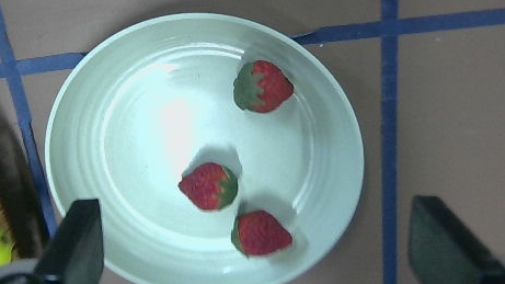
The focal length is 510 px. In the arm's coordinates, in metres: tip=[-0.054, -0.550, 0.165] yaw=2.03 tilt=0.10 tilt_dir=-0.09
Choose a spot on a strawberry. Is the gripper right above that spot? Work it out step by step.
Strawberry: at (261, 84)
Going straight down, the gripper lands at: (256, 81)
Gap right in the image ≈ 0.003 m
Gap up in the image ≈ -0.001 m
Image right, in the arm's axes = (cos(yaw), sin(yaw)) = (cos(2.03), sin(2.03)) = (-0.443, 0.896)
Image up, in the arm's axes = (-sin(yaw), cos(yaw)) = (-0.896, -0.443)
Move = gap right × image right + gap up × image up = 0.003 × (-0.443, 0.896) + (-0.001) × (-0.896, -0.443) = (0.000, 0.003) m
Goal = tip + move = (-0.054, -0.550) + (0.000, 0.003) = (-0.054, -0.547) m
Distance to move = √(0.000² + 0.003²) = 0.003 m
Lined up (within 0.02 m)? 0.003 < 0.02, so yes
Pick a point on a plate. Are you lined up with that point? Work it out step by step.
Plate: at (145, 111)
Going straight down, the gripper lands at: (256, 81)
Gap right in the image ≈ -0.071 m
Gap up in the image ≈ -0.028 m
Image right, in the arm's axes = (cos(yaw), sin(yaw)) = (cos(2.03), sin(2.03)) = (-0.443, 0.896)
Image up, in the arm's axes = (-sin(yaw), cos(yaw)) = (-0.896, -0.443)
Move = gap right × image right + gap up × image up = -0.071 × (-0.443, 0.896) + (-0.028) × (-0.896, -0.443) = (0.057, -0.051) m
Goal = tip + move = (-0.054, -0.550) + (0.057, -0.051) = (0.003, -0.601) m
Distance to move = √(0.057² + (-0.051)²) = 0.076 m
Lined up (within 0.02 m)? 0.076 ≥ 0.02, so no
